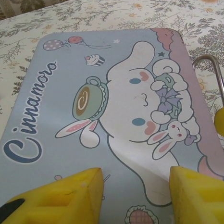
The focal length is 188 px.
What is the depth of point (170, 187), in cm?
9.1
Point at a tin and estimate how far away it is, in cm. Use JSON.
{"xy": [120, 104], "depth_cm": 12.4}
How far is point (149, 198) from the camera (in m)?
0.093
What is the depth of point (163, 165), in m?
0.101
